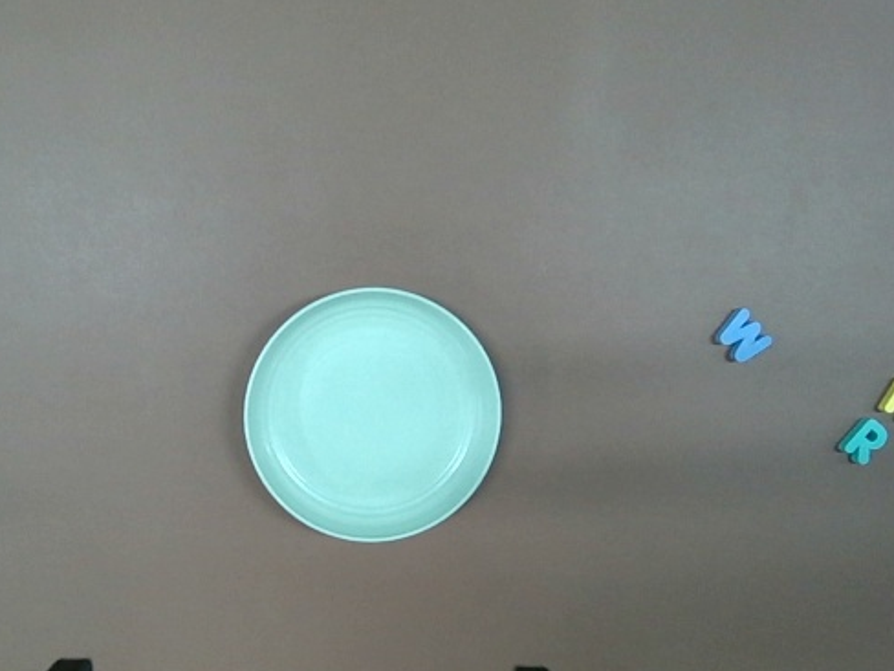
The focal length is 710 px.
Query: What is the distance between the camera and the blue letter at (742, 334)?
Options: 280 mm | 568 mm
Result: 568 mm
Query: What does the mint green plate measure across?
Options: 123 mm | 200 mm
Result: 200 mm
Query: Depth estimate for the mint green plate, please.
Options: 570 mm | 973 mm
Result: 570 mm
